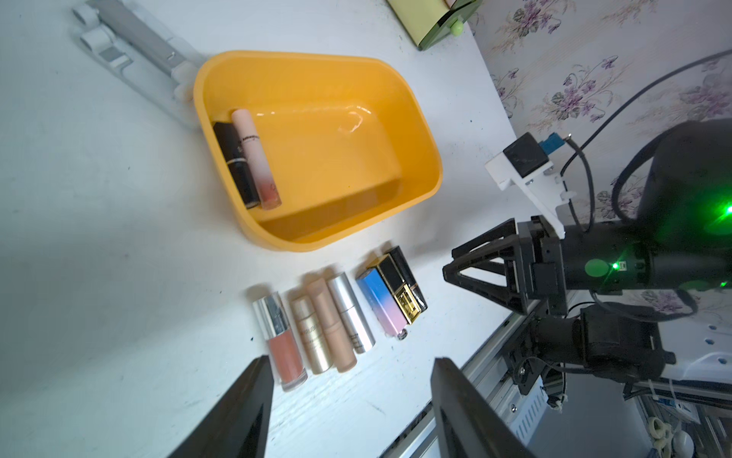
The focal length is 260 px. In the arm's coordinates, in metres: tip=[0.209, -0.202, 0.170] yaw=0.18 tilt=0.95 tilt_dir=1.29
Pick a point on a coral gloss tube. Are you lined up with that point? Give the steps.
Coral gloss tube: at (283, 349)
Where the gripper would land if lowered vertically: (266, 346)
Gap right in the picture ≈ 0.013 m
Gap up in the picture ≈ -0.003 m
Picture right, in the arm's axes = (cos(yaw), sin(yaw)) = (cos(0.18), sin(0.18)) = (0.984, 0.179)
Picture up, in the arm's axes = (-sin(yaw), cos(yaw)) = (-0.179, 0.984)
Move = gap right * picture right + gap up * picture up = 0.013 * (0.984, 0.179) + (-0.003) * (-0.179, 0.984) = (0.013, -0.001) m
Goal = tip + move = (0.209, -0.202) + (0.013, -0.001) = (0.222, -0.203) m
Distance to move = sqrt(0.013^2 + (-0.001)^2) = 0.013 m
Lined up (within 0.02 m)? 0.013 < 0.02, so yes
